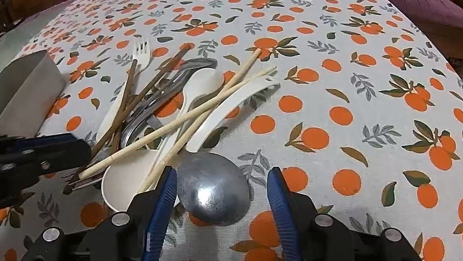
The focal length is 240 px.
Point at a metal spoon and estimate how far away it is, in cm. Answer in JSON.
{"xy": [213, 192], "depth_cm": 13.8}
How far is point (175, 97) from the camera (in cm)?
22.9
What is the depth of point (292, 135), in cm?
18.1
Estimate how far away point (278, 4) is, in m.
0.352
